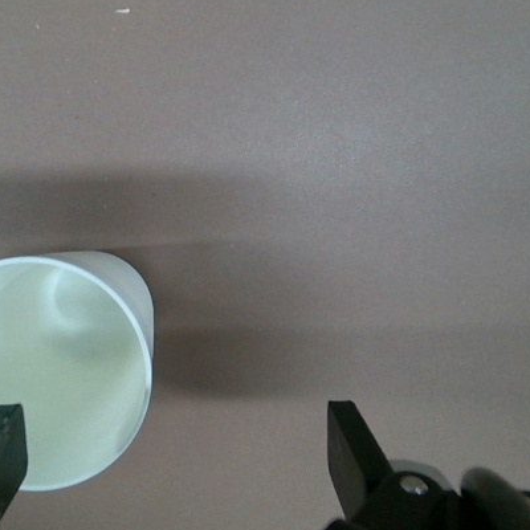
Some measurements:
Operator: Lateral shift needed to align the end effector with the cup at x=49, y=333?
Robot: Roughly 6.3 centimetres to the left for the cup at x=49, y=333.
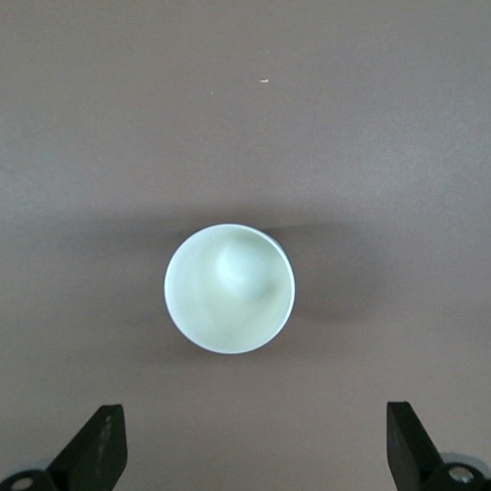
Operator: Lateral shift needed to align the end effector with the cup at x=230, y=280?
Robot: Roughly 2.9 centimetres to the left for the cup at x=230, y=280.
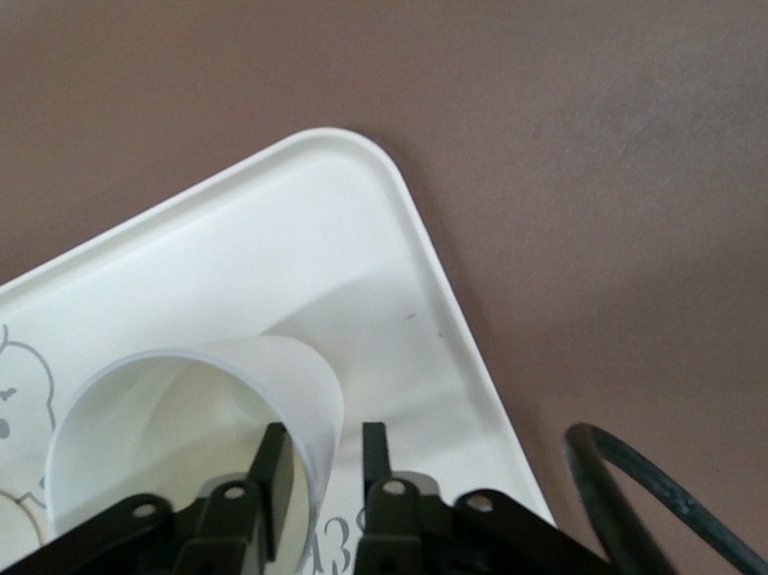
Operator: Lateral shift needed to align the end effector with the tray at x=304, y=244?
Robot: Roughly 1.1 centimetres to the left for the tray at x=304, y=244.
